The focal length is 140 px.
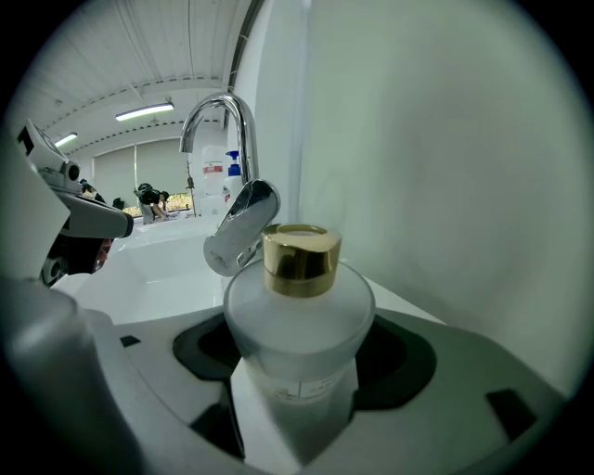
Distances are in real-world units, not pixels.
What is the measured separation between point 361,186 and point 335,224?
0.346 feet

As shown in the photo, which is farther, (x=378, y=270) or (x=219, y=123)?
(x=219, y=123)

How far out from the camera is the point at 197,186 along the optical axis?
10.116 feet

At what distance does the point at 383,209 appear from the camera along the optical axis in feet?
0.714

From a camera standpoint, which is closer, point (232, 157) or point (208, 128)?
point (232, 157)

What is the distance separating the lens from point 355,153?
0.249 m

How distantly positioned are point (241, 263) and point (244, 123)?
0.163 m

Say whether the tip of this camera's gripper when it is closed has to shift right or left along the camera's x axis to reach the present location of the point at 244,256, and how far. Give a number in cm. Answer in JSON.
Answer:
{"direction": "left", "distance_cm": 4.2}

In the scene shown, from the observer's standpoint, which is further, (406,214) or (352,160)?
(352,160)

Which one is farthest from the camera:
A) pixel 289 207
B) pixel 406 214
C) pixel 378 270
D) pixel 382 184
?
pixel 289 207

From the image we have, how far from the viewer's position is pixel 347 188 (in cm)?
28.1

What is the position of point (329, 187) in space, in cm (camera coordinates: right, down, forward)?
(7.7, -12.0, 32.7)

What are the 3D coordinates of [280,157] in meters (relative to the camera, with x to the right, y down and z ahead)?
(-0.056, -0.253, 0.407)

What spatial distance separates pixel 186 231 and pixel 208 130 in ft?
13.907

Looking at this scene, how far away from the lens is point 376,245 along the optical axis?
23.7 cm

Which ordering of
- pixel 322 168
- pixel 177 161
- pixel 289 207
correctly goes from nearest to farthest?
pixel 322 168, pixel 289 207, pixel 177 161

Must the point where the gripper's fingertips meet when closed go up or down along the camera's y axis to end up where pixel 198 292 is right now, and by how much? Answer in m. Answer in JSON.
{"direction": "down", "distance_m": 0.097}

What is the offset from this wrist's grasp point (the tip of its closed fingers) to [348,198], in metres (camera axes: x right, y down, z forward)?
(0.113, -0.136, 0.176)

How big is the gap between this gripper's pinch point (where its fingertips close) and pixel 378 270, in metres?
0.201

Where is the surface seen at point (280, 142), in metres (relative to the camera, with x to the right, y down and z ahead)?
(-0.055, -0.298, 0.391)

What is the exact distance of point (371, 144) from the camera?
0.213 meters

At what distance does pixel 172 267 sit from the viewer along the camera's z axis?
0.352m

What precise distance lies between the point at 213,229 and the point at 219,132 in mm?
4174

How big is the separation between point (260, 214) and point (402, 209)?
21.3 cm

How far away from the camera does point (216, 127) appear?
288.6 cm

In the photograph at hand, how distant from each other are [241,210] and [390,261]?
9.41 inches

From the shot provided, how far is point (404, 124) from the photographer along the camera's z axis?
0.502ft
